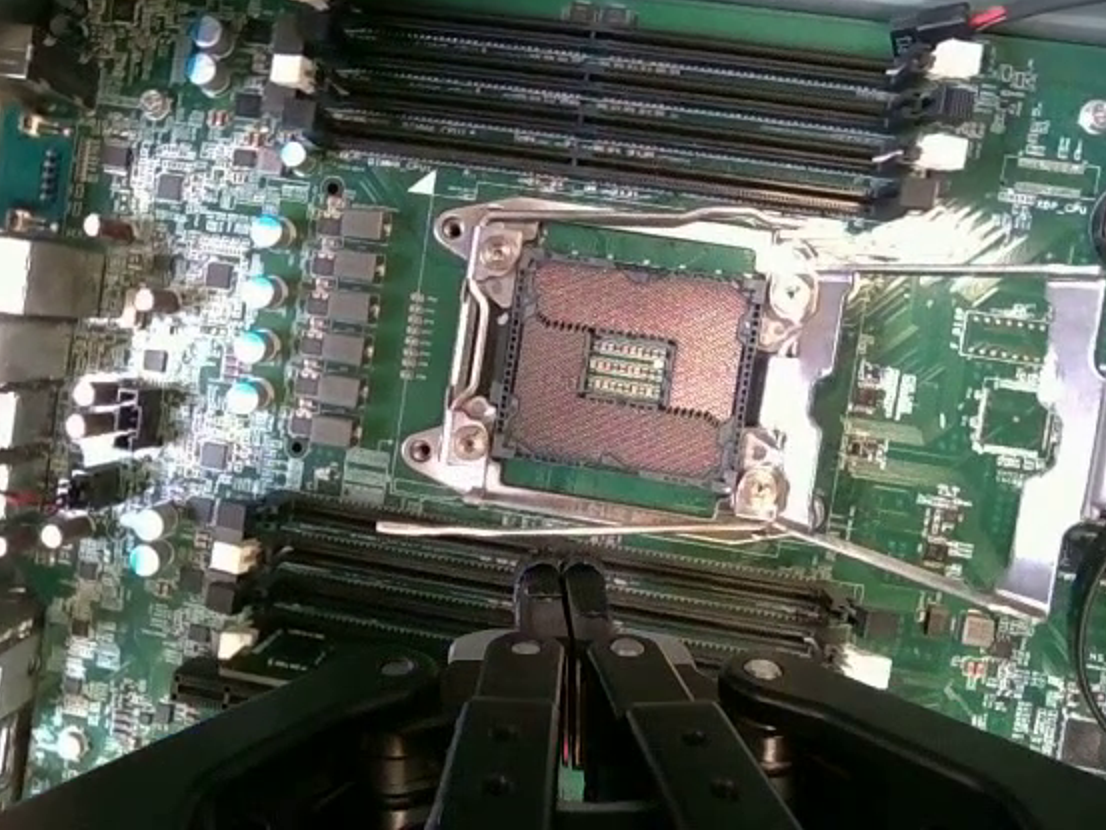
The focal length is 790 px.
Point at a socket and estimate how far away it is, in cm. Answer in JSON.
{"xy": [615, 361], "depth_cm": 19.3}
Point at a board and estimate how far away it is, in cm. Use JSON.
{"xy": [167, 171], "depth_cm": 20.4}
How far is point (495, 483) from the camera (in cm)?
19.5
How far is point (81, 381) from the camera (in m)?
0.207
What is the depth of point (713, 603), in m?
0.190
